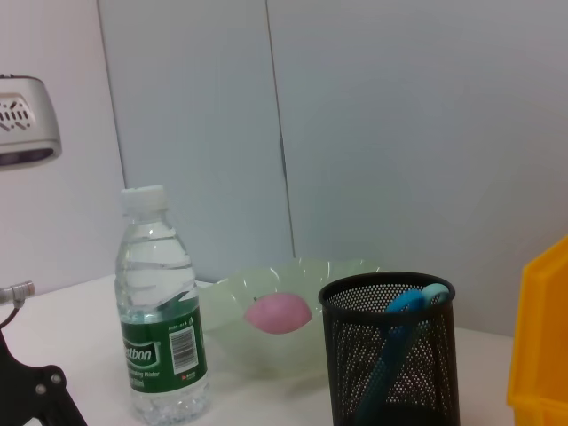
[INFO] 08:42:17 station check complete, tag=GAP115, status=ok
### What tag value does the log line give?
The tag value is GAP115.

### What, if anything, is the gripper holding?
Nothing that can be seen.

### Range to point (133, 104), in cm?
84.5 centimeters

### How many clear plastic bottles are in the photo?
There is one clear plastic bottle.

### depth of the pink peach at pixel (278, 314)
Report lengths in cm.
47.8 centimeters

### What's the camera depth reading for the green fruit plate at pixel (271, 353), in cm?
44.2 centimeters

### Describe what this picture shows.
A white surface holds a water bottle with a green label, a pale green bowl with a pink object in it, and a black mesh cup with blue-green items inside, with part of a yellow object at the right edge.

